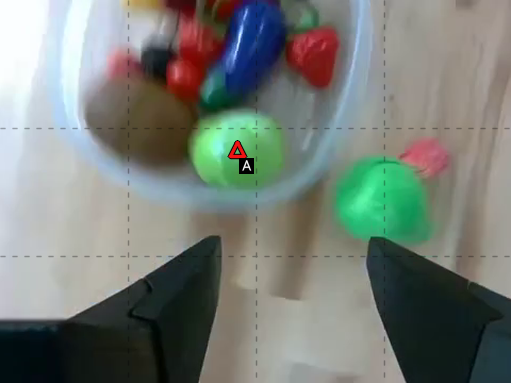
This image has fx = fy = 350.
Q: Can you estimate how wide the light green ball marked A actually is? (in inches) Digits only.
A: 2.1
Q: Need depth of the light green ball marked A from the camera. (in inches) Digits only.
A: 7.3
